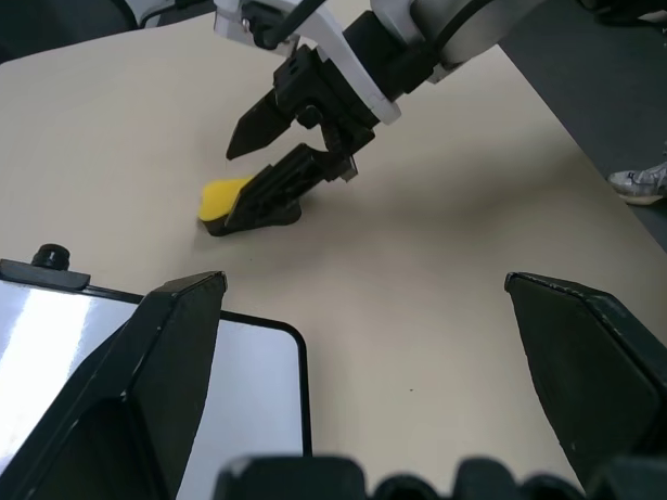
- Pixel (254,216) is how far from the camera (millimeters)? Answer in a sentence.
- The distance from the camera to pixel (254,216) is 282 millimetres.
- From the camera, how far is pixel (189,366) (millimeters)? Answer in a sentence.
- Pixel (189,366) appears at a camera distance of 78 millimetres.
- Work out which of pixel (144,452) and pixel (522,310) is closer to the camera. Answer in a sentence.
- From the camera's viewpoint, the closer of pixel (144,452) and pixel (522,310) is pixel (144,452).
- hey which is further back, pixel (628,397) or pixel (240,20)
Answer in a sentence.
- In this photo, of pixel (628,397) and pixel (240,20), the more distant one is pixel (240,20).
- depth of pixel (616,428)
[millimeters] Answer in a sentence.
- Along the camera's viewing axis, pixel (616,428) is 67 millimetres out.
